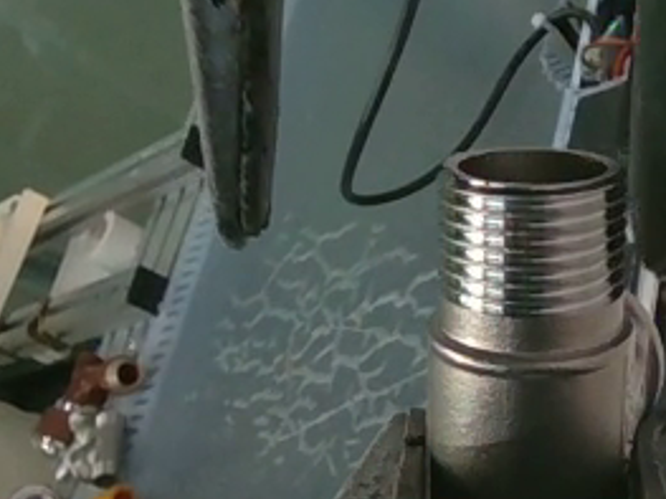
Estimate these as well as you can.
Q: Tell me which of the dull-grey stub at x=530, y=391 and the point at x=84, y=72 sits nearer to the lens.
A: Should be the dull-grey stub at x=530, y=391.
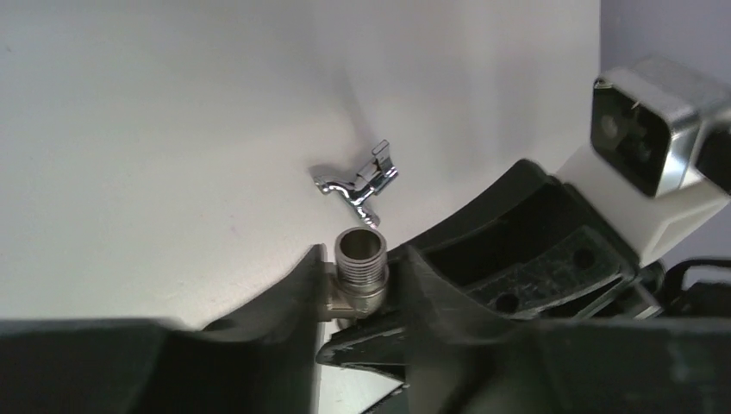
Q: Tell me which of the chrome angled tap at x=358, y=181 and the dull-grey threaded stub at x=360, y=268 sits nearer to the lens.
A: Should be the dull-grey threaded stub.
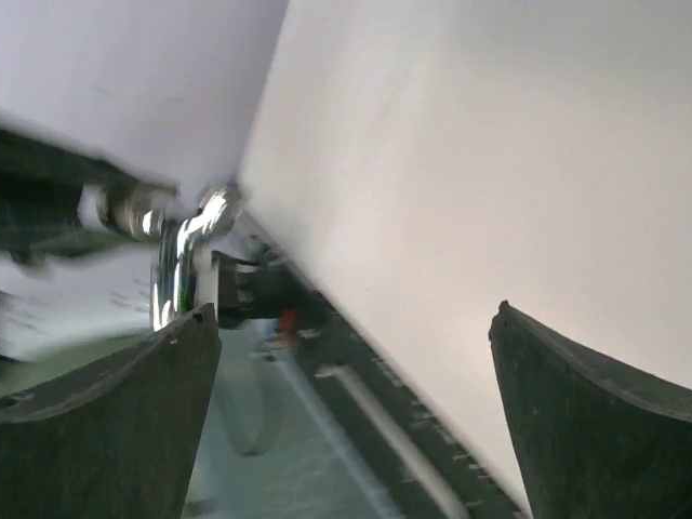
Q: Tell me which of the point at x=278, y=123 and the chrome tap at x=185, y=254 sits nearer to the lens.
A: Should be the chrome tap at x=185, y=254.
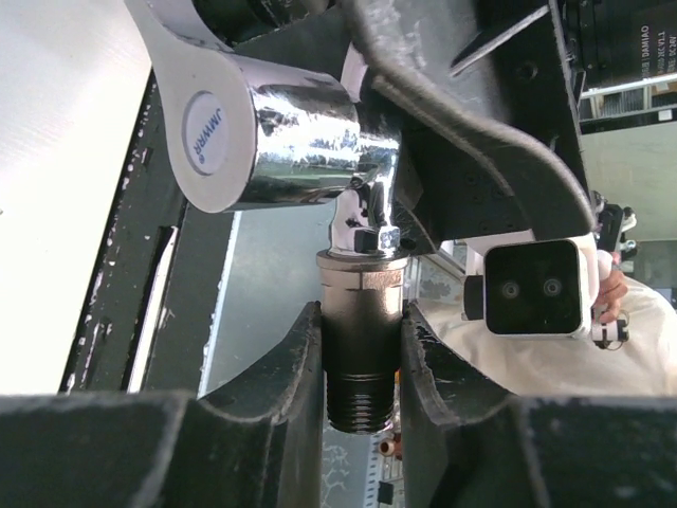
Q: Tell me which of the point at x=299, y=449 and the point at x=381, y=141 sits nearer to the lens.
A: Should be the point at x=299, y=449.
